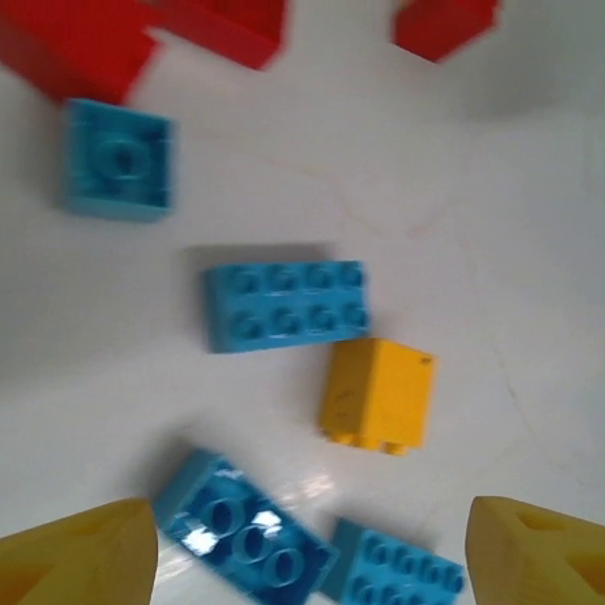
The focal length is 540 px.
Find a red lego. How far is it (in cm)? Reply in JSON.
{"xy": [432, 27], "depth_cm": 24.8}
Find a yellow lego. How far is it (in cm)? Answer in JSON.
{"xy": [380, 380], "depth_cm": 20.6}
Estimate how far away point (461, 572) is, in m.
0.238
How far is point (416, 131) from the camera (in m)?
0.267
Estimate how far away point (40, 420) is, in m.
0.171
